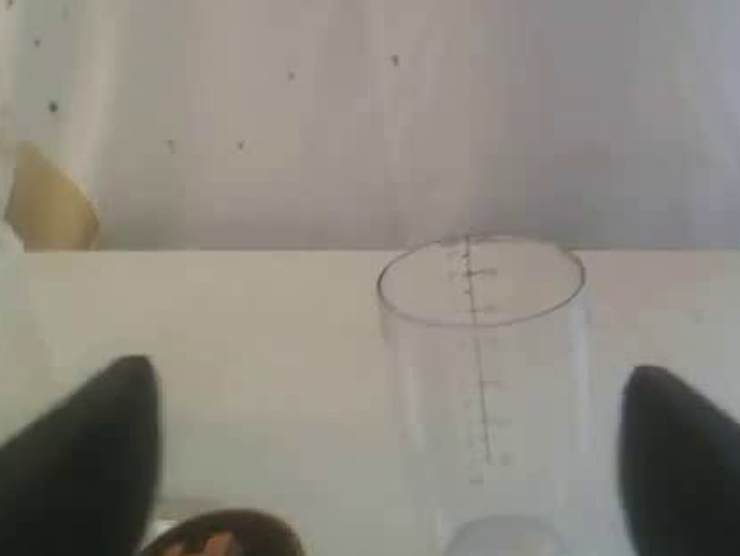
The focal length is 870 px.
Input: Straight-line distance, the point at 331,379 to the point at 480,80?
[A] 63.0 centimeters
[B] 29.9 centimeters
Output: B
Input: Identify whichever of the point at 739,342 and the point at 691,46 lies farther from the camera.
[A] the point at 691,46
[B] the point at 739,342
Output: A
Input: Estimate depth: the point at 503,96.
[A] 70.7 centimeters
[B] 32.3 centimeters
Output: A
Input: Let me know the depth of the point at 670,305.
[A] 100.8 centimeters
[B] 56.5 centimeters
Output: B
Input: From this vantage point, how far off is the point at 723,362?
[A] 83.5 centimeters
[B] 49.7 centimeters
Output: B
